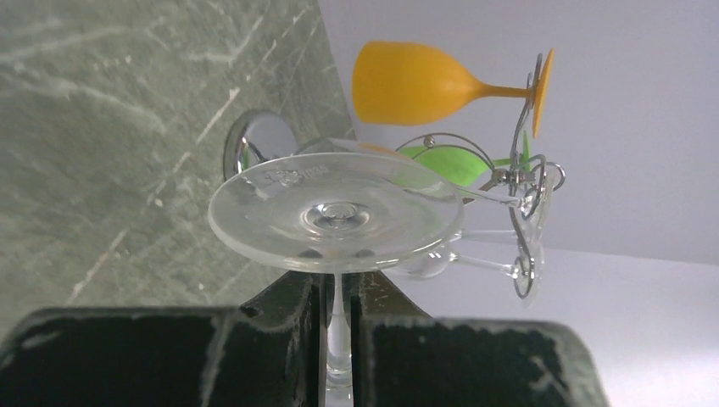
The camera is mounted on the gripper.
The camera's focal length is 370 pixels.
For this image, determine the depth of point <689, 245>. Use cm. ~79 cm
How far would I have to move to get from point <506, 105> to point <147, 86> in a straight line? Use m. ~0.58 m
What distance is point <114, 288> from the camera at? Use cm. ~31 cm
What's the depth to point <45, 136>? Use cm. ~26 cm
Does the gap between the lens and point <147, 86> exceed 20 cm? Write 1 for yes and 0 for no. 1
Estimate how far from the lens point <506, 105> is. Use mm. ~666 mm
